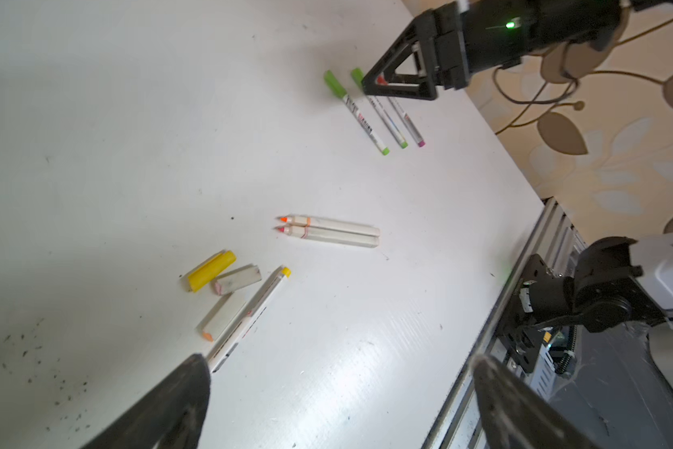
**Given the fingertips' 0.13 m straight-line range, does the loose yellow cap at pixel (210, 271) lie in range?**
no

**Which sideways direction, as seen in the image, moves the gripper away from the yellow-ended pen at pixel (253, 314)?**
right

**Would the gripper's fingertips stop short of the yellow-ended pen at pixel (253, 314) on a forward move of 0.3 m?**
no

